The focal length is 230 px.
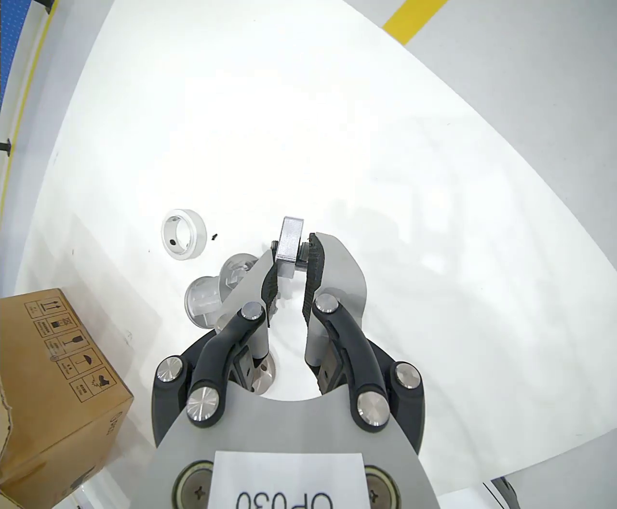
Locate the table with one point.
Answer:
[337, 121]

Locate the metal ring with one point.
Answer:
(182,234)

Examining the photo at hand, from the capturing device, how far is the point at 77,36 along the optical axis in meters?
1.40

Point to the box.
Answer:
(52, 375)

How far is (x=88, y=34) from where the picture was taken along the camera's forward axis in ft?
4.43

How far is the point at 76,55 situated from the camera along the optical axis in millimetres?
1421

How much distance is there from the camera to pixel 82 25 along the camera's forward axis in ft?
4.50

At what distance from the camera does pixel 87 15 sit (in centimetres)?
134.3

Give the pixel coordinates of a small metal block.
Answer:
(291, 241)
